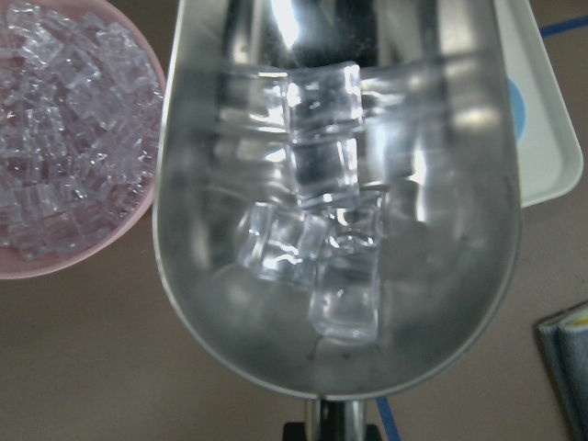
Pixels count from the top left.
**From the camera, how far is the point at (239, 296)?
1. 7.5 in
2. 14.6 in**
1

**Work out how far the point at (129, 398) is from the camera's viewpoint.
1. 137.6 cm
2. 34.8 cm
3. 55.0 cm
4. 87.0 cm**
2

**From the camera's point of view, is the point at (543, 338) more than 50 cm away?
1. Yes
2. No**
2

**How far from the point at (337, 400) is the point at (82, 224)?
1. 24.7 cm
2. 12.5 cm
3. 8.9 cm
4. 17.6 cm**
1

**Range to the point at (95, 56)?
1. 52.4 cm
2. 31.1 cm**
2

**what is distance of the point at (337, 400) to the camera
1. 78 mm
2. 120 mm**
2

